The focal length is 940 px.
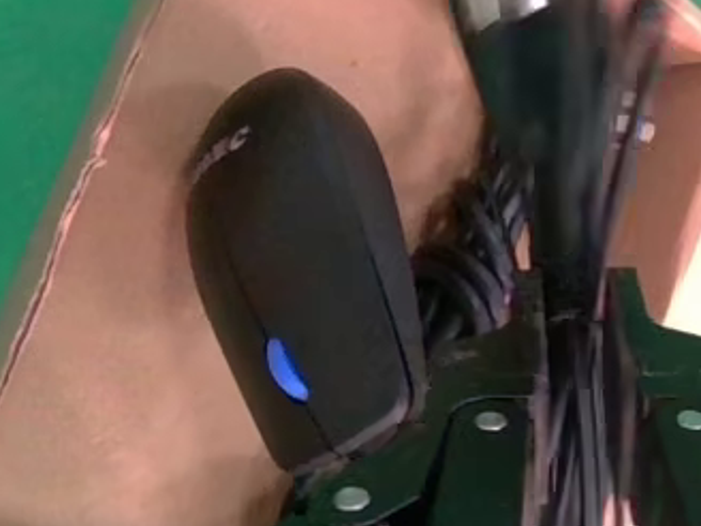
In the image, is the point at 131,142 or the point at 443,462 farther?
the point at 131,142

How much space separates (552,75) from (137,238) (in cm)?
16.6

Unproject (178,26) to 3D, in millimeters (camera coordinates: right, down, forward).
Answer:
(-46, -66, 277)

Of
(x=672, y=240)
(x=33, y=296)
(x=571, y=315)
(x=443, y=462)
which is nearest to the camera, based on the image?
(x=443, y=462)

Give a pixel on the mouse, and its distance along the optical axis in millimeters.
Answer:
(306, 266), 255 millimeters

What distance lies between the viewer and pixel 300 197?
0.831ft

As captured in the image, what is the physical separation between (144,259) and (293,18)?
0.09m

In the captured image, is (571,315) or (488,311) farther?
(488,311)

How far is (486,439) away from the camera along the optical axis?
10.7 centimetres

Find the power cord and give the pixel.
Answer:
(552,95)

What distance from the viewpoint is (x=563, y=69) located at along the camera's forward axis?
137 mm

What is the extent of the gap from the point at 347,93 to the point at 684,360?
199 mm

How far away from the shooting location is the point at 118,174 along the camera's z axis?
0.27 m

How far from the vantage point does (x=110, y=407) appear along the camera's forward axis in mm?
278

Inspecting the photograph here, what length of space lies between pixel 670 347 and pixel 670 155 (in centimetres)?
22.0

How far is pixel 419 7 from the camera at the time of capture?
1.016ft

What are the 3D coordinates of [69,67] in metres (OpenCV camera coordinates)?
(-0.074, -0.052, 0.271)

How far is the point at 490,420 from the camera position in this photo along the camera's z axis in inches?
4.38

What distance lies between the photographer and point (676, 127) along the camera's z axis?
32.6cm
